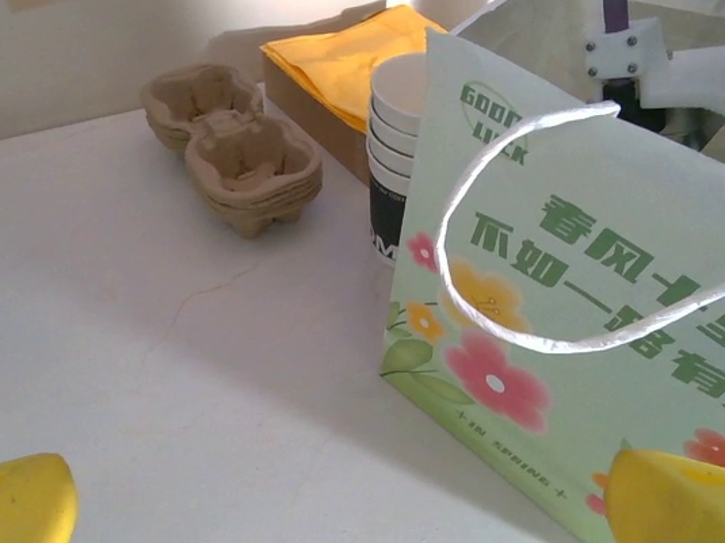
Input: can u tell if the white handle at (647, 329) is left or right of gripper
Output: right
Input: Determine if the end effector, advanced 0.04 m along its pointing direction, would still be short of the white handle at (647, 329).
Output: yep
Input: gripper to the bag at (598, 225): go left or go right?
Output: right
